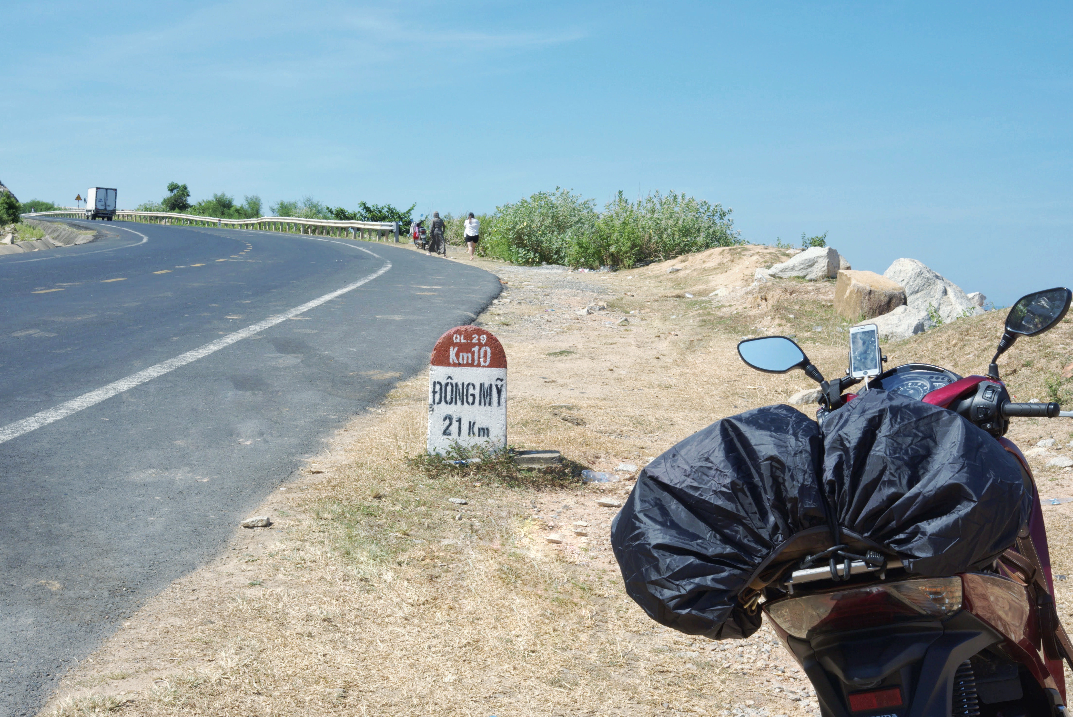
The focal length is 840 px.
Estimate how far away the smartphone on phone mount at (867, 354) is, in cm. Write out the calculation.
Edges: (860, 324), (866, 385)
Physical size ≈ 17.7 cm
Size in the image = √((866 - 860)² + (385 - 324)²) = 61 px
Distance = focal length × physical size / size in the image = 840 × 17.7 / 61 = 243.7 cm
